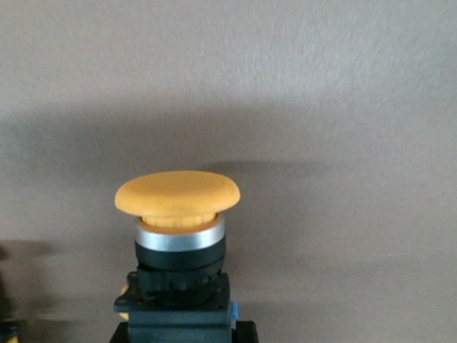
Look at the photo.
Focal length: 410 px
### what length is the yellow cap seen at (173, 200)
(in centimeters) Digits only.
4.1

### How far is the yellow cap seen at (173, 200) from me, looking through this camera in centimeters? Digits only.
13.0

